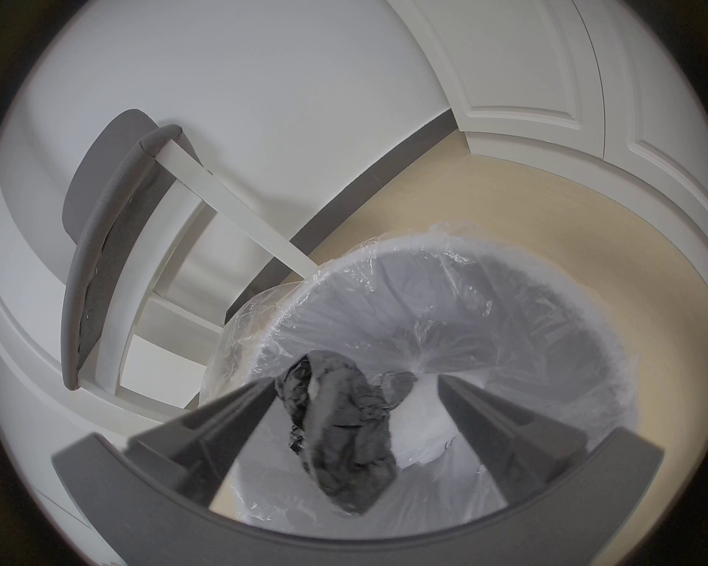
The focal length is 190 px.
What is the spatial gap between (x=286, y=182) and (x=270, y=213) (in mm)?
114

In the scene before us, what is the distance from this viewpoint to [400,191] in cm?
59.5

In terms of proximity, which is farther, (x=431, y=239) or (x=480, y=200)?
(x=480, y=200)

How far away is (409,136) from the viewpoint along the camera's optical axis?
0.594 m

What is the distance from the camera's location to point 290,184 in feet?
1.848

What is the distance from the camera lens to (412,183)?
57.5 centimetres

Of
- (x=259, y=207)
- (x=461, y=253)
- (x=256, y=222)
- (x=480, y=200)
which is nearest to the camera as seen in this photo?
(x=461, y=253)

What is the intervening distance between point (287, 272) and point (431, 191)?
0.580 metres

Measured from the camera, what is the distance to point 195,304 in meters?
0.597

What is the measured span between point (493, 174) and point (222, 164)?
0.769 meters

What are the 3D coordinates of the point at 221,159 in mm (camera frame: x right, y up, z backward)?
(-396, 373, -433)

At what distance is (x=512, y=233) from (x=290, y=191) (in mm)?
623

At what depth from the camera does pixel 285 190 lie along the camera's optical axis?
569 mm

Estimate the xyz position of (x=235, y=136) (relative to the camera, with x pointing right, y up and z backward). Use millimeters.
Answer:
(-348, 431, -412)

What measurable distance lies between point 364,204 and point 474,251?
66.6 centimetres

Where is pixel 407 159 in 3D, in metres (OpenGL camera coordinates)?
(0.208, 0.484, -0.646)

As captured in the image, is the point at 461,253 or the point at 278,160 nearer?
the point at 461,253

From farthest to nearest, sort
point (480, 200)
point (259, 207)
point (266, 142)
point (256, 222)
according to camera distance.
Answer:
1. point (259, 207)
2. point (266, 142)
3. point (480, 200)
4. point (256, 222)

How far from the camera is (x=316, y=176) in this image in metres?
0.580

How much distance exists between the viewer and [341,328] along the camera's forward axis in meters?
0.163

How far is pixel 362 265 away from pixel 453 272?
59 millimetres

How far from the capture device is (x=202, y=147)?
15.26 inches

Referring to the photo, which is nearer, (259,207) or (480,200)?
(480,200)
